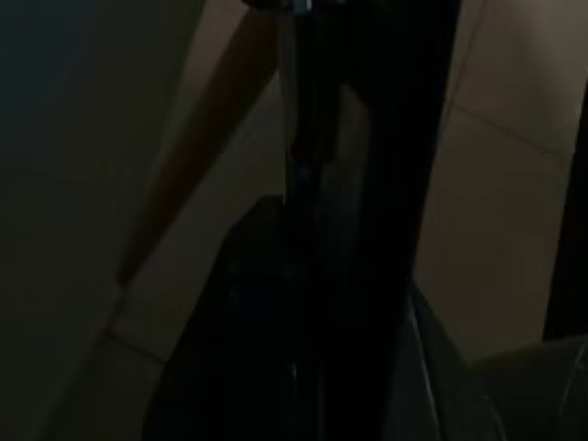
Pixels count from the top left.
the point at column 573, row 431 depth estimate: 40cm.
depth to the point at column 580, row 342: 44cm.
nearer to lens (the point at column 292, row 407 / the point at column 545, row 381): The point at column 292, row 407.
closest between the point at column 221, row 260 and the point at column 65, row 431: The point at column 221, row 260.
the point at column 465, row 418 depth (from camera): 8cm.
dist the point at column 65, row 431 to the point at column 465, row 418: 85cm.
